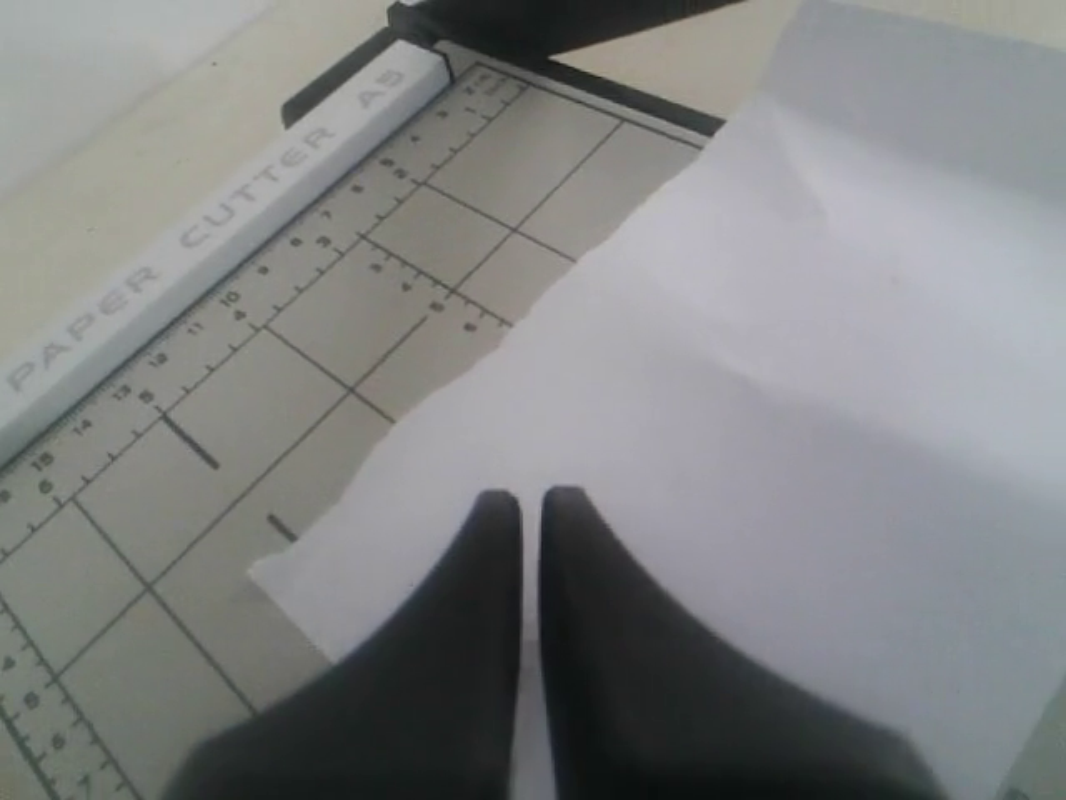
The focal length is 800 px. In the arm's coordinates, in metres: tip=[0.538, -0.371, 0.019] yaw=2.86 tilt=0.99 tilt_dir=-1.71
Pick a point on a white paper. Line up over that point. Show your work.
White paper: at (797, 382)
Going straight down, the gripper lands at: (532, 580)
Error right in the image: about 0.047 m
Error up in the image: about 0.032 m
Image right, in the arm's axes = (cos(yaw), sin(yaw)) = (cos(2.86), sin(2.86)) = (-0.961, 0.278)
Image up, in the arm's axes = (-sin(yaw), cos(yaw)) = (-0.278, -0.961)
Move = error right * image right + error up * image up = 0.047 * (-0.961, 0.278) + 0.032 * (-0.278, -0.961) = (-0.054, -0.018) m
Goal = tip + move = (0.538, -0.371) + (-0.054, -0.018) = (0.484, -0.389) m
Length of the move = sqrt((-0.054)^2 + (-0.018)^2) = 0.057 m
Lined up to begin with (within 0.02 m)? 0.057 >= 0.02, so no
